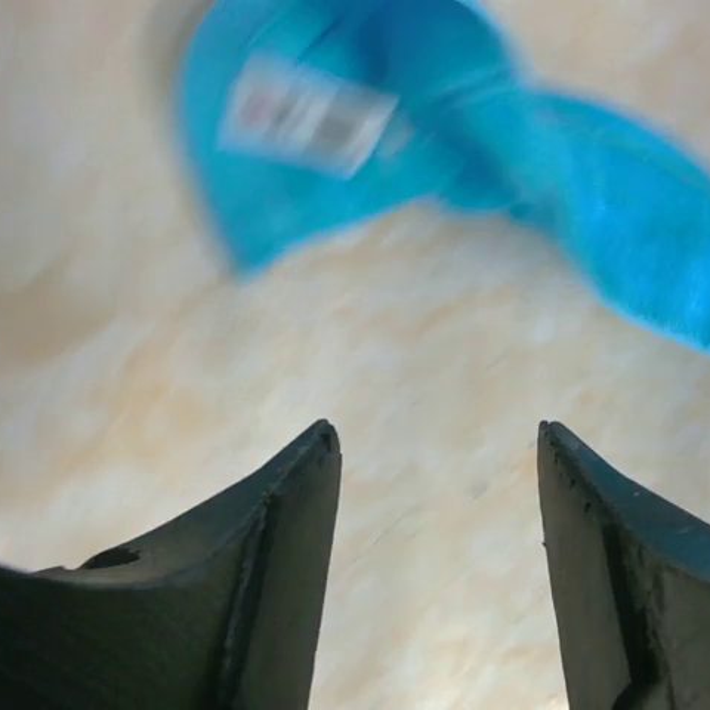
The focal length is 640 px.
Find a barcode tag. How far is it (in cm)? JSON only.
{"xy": [308, 119], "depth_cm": 22.7}
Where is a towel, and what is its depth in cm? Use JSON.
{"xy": [398, 70], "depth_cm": 23.6}
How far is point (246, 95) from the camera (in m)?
0.211
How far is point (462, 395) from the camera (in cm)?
29.8
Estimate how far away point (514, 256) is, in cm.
30.2
